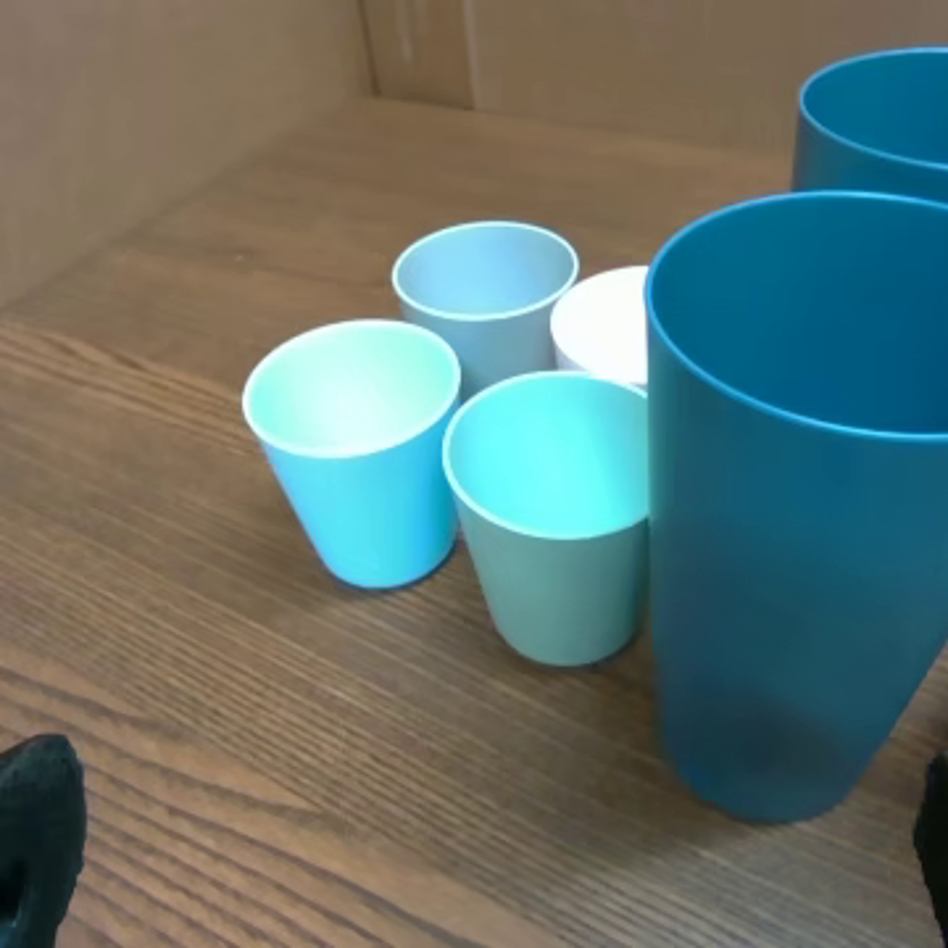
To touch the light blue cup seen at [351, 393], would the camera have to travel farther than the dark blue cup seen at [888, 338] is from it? Yes.
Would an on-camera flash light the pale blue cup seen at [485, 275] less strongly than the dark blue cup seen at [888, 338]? Yes.
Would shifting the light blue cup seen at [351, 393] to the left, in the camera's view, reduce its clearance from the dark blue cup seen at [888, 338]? No.
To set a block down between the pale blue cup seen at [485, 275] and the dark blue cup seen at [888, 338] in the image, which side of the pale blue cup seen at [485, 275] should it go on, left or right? Right.
